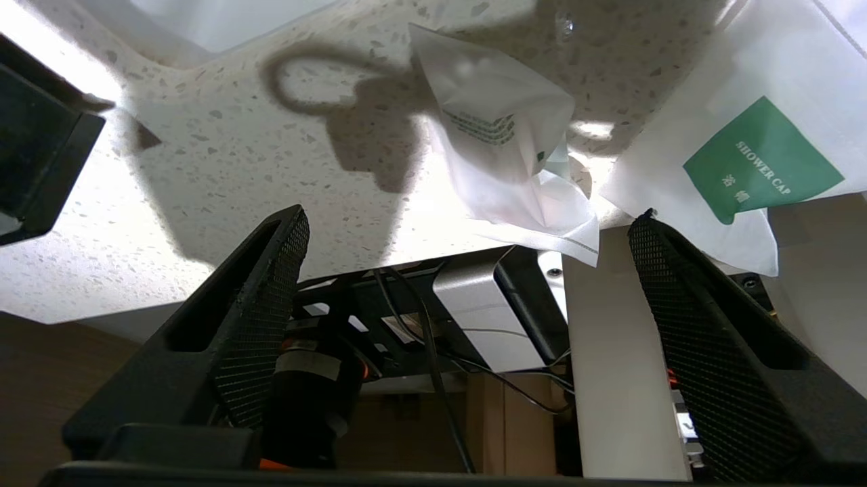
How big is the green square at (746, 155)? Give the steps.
Actual size ≈ 2.6 cm
Edge pixels: (723, 127), (785, 203)
Size in the image = √((785 − 723)² + (203 − 127)²) = 98 px
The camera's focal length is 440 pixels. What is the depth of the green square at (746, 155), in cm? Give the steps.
Depth = focal length × actual size / size in the image = 440 × 2.6 / 98 = 11.7 cm
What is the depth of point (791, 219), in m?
0.243
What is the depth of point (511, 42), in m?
0.124
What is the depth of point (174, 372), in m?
0.068
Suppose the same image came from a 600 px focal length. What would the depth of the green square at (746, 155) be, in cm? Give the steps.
Depth = focal length × actual size / size in the image = 600 × 2.6 / 98 = 15.9 cm
